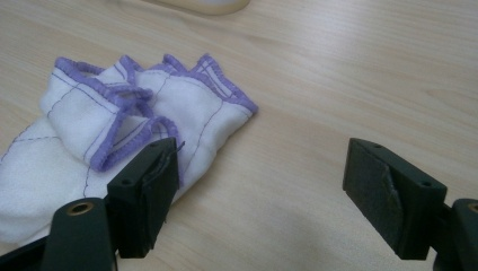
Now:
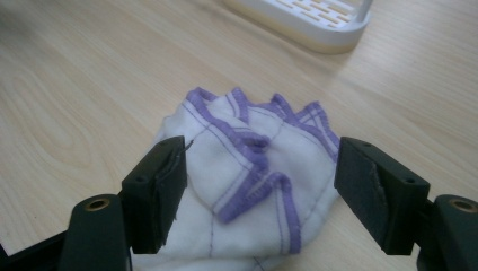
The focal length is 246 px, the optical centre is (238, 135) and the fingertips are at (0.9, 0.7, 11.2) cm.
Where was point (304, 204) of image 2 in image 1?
[190, 141]
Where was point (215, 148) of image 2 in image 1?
[83, 103]
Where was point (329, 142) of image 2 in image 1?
[222, 87]
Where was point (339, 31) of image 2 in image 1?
out of view
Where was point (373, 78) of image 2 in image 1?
[265, 27]
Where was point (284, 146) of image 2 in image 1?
[168, 94]
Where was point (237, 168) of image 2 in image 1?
[107, 116]
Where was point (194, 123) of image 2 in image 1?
[62, 86]
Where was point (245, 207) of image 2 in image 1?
[123, 153]
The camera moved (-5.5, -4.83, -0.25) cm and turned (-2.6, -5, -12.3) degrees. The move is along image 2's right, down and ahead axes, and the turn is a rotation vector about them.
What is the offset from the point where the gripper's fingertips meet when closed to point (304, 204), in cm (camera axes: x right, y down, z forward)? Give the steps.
Match in image 1: (190, 141)
Lens distortion: small
With the camera's turn undone = (190, 141) rotated by (2.6, 5, 12.3) degrees = (213, 122)
Shift in x = 213 - 304 = -91 px
Pixels from centre = 213 - 238 = -25 px
Depth = (focal length * move right - pixels from centre * move ahead) / shift = (246 * (-5.5) - (-25) * (-0.25)) / (-91) = (-1353 - 6.25) / (-91) = -1359.25 / (-91) = 14.9 cm
Right of the camera = (x - centre x) * depth / focal length = (304 - 238) * 14.9 / 246 = 4.0 cm
Down from the camera = (y - centre y) * depth / focal length = (204 - 135) * 14.9 / 246 = 4.2 cm
From the fingertips = (right, down, depth) - fingertips = (4.0, 4.2, 14.9) - (0.9, 0.7, 11.2) = (3.1, 3.5, 3.7) cm
If I closed now, would that point be between the fingertips? no
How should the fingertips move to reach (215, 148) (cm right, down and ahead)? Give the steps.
Match in image 1: (83, 103)
Lens distortion: small
With the camera's turn undone = (83, 103) rotated by (2.6, 5, 12.3) degrees = (121, 65)
Shift in x = 121 - 215 = -94 px
Pixels from centre = 121 - 238 = -117 px
Depth = (focal length * move right - pixels from centre * move ahead) / shift = (246 * (-5.5) - (-117) * (-0.25)) / (-94) = (-1353 - 29.25) / (-94) = -1382.25 / (-94) = 14.7 cm
Right of the camera = (x - centre x) * depth / focal length = (215 - 238) * 14.7 / 246 = -1.4 cm
Down from the camera = (y - centre y) * depth / focal length = (148 - 135) * 14.7 / 246 = 0.8 cm
From the fingertips = (right, down, depth) - fingertips = (-1.4, 0.8, 14.7) - (0.9, 0.7, 11.2) = (-2.3, 0.1, 3.5) cm
If I closed now, would that point be between the fingertips? no
